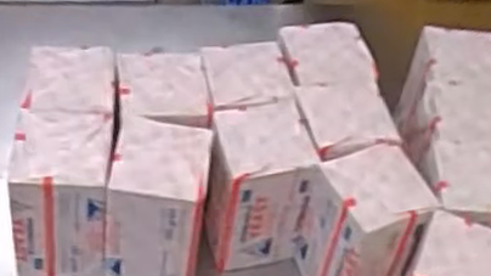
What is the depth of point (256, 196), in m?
0.631
